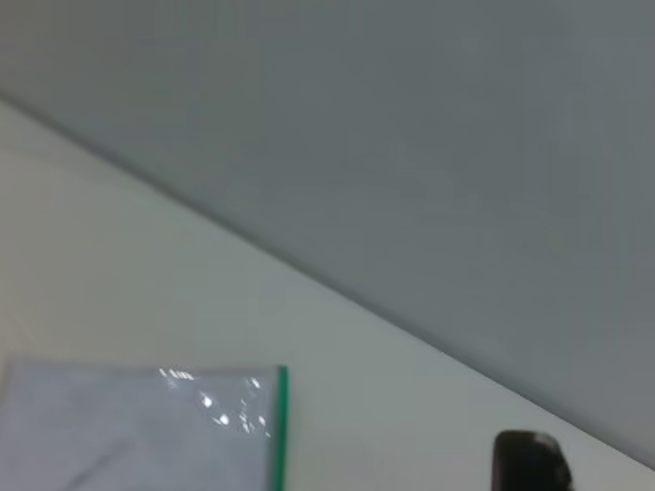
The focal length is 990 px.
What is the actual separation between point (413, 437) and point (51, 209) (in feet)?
1.339

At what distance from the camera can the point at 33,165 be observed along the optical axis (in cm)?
99.9

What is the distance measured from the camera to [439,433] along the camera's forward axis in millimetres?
856

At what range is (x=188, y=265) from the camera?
0.942 m

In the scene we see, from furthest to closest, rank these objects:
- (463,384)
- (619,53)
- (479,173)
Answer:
(463,384), (479,173), (619,53)

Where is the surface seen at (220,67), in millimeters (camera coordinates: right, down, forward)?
(-85, -142, 793)

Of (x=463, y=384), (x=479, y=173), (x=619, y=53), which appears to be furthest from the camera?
(x=463, y=384)

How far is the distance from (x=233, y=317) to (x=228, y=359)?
49mm

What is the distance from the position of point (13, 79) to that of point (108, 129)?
11.8 centimetres

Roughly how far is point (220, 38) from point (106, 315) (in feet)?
0.901

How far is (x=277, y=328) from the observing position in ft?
2.972

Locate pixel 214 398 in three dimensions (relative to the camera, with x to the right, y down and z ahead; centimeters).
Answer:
(-9.5, 12.9, 84.1)

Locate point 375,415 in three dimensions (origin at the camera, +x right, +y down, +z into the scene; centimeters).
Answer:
(4.2, 14.7, 85.8)

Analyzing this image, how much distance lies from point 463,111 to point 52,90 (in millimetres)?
466

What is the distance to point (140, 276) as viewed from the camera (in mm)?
922

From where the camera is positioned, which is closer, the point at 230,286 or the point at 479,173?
the point at 479,173

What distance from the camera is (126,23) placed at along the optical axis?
823 millimetres

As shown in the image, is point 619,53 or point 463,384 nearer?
point 619,53

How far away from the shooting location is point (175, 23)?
786 mm

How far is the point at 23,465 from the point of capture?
77.0cm

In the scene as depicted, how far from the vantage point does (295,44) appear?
722 mm

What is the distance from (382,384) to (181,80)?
316 mm

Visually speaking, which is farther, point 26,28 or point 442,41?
point 26,28
